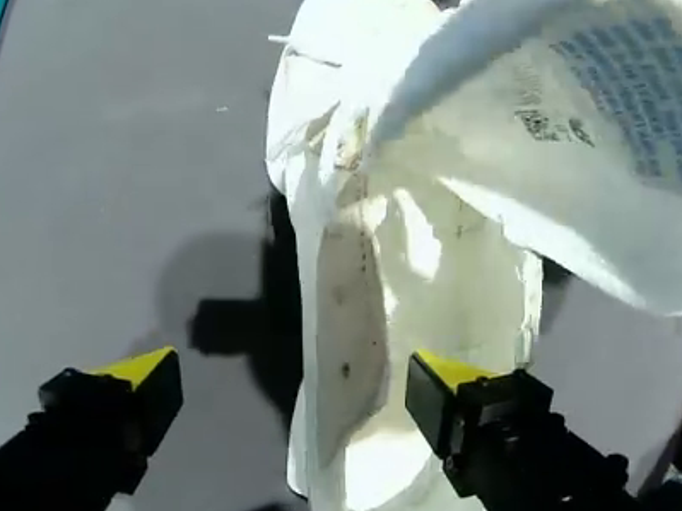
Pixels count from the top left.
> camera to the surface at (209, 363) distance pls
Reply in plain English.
17.4 cm or so.
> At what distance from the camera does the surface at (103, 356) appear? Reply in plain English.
Roughly 16.6 cm from the viewpoint.
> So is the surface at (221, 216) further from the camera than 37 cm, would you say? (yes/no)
No.
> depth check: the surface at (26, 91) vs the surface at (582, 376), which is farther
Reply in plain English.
The surface at (582, 376), I'd say.
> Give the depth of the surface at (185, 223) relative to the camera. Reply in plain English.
17.3 cm, roughly.
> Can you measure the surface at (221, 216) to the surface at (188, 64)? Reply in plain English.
They're about 9.3 cm apart.
